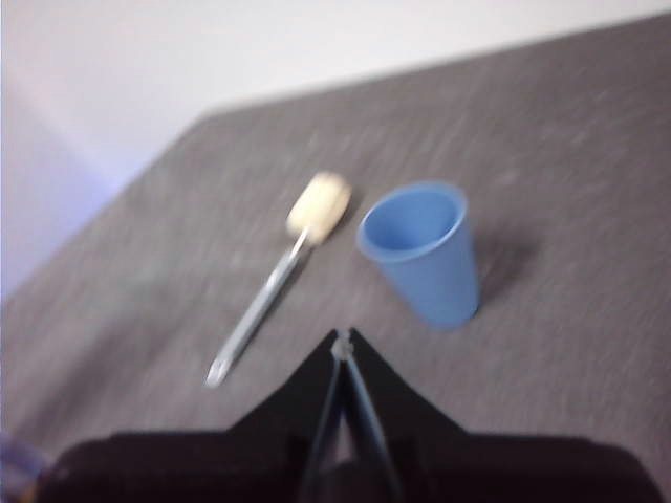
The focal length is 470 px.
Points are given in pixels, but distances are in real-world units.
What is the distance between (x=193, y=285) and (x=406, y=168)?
0.306 meters

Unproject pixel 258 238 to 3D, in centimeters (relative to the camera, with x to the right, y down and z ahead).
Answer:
(-11.1, -1.5, 61.4)

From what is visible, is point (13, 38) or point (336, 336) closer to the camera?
point (336, 336)

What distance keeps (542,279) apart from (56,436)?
506mm

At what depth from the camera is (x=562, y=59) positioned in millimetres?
625

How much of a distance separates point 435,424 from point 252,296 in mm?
469

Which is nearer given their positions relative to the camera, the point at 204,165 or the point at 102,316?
the point at 102,316

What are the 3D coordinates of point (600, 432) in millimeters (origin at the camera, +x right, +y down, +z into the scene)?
(162, 116, 301)

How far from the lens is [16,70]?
1.113 metres

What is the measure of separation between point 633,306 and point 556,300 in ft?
0.173

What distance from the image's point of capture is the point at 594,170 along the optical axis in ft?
1.515

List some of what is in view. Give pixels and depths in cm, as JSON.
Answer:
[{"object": "cup", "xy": [425, 255], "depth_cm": 32.4}]

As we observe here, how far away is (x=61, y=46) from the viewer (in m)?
1.109

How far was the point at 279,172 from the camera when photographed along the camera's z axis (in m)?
0.720

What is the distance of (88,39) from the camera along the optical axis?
1060 mm

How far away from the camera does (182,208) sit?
0.766 m

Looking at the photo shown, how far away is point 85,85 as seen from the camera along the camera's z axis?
3.889ft

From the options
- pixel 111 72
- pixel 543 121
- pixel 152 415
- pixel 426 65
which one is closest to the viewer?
pixel 152 415
